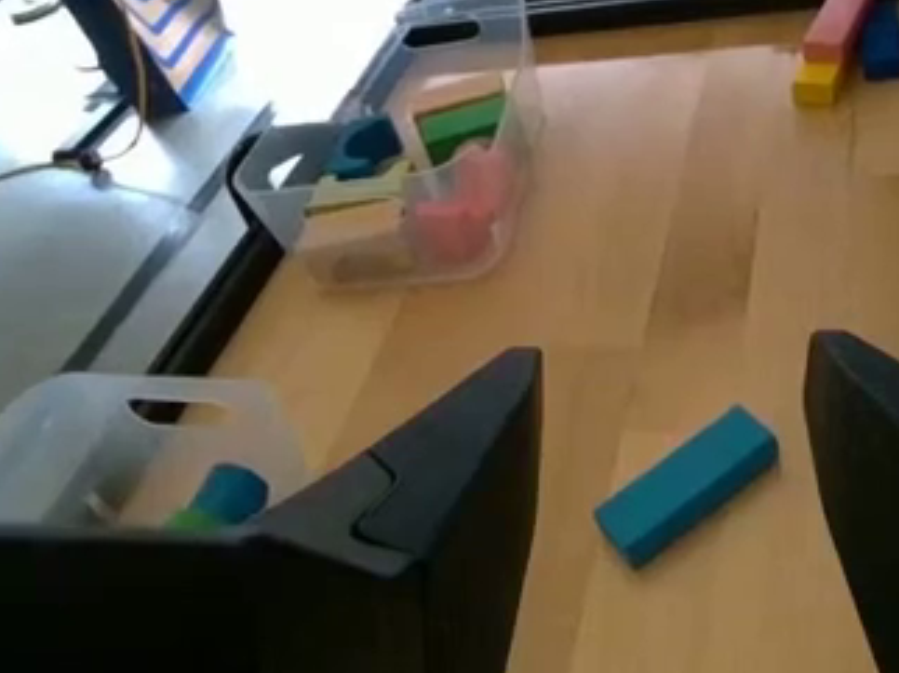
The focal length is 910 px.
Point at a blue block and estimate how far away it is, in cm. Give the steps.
Position in the image: (688, 484)
Edge pixels: (612, 542), (766, 427)
Apparent size = √((766 − 612)² + (542 − 427)²) = 192 px
Real size ≈ 7.7 cm
Distance from the camera = focal length × real size ÷ apparent size = 910 × 7.7 ÷ 192 = 36.5 cm
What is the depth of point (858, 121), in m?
0.52
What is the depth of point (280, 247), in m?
0.56
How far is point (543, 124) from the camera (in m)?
0.60
